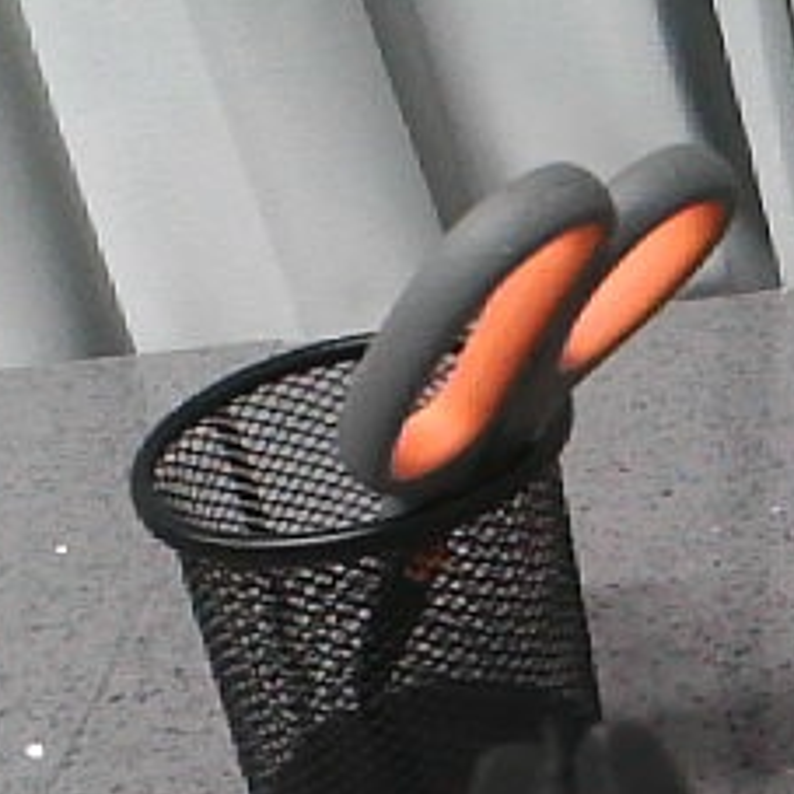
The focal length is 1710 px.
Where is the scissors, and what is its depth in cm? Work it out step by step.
Pixel: (557, 264)
Opposite edges: (358, 477), (671, 148)
Size in the image = sqrt((671 - 358)**2 + (477 - 148)**2) = 454 px
Physical size ~ 7.5 cm
Distance = focal length * physical size / size in the image = 1710 * 7.5 / 454 = 28.2 cm
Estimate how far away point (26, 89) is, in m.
0.636
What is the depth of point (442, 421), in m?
0.293
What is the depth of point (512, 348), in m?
0.282
